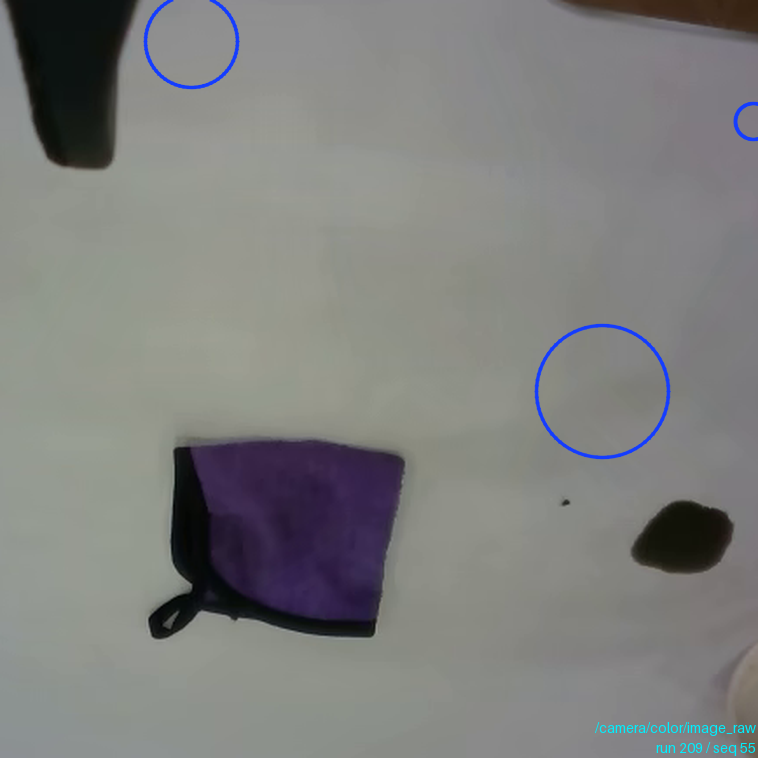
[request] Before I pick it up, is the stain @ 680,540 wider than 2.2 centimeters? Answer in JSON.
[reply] {"value": true}
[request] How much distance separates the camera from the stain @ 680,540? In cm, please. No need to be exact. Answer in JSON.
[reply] {"value_cm": 58}
